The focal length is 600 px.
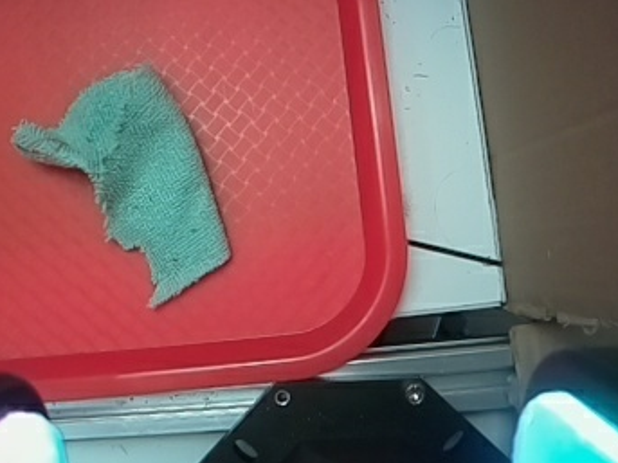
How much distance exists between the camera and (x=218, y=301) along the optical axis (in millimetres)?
325

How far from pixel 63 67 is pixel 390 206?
0.651 feet

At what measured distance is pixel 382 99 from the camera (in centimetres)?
31.8

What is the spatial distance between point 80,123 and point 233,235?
105 mm

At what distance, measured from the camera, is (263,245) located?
328 mm

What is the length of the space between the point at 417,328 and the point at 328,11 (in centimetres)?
18.5

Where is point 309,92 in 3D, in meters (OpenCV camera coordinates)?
(0.000, -0.078, 0.332)

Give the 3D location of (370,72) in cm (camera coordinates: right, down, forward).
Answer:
(3.3, -8.5, 31.8)

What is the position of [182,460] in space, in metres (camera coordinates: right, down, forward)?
(-0.069, 0.126, 0.326)

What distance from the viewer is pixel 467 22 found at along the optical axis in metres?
0.336

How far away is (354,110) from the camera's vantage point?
0.329 metres

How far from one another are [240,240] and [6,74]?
16.5 centimetres

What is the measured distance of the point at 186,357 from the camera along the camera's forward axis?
1.041ft

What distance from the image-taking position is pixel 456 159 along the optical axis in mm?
336

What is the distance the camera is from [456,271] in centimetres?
33.3

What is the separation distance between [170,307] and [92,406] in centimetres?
6.8

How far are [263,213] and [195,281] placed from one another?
53mm

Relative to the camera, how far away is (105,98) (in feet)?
1.033
